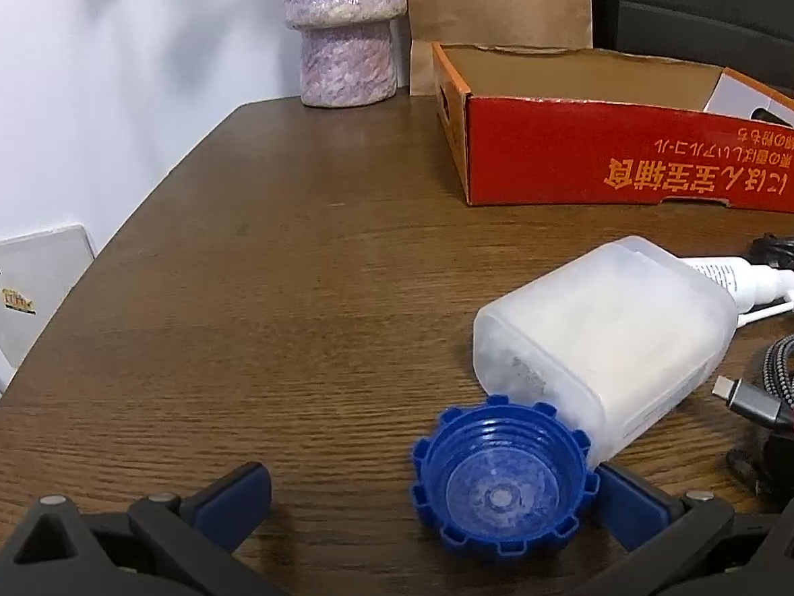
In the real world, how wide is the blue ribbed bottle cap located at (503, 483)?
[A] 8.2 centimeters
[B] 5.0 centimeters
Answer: B
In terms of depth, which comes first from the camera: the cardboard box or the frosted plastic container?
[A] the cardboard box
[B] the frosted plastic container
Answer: B
